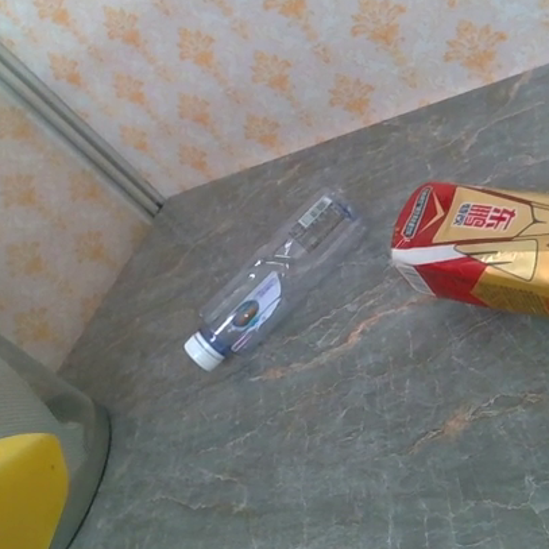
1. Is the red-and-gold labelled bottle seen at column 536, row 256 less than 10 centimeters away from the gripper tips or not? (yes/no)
No
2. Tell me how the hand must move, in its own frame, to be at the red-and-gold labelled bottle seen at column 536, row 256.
Right by 10.7 centimeters, then down by 4.2 centimeters, then forward by 17.2 centimeters
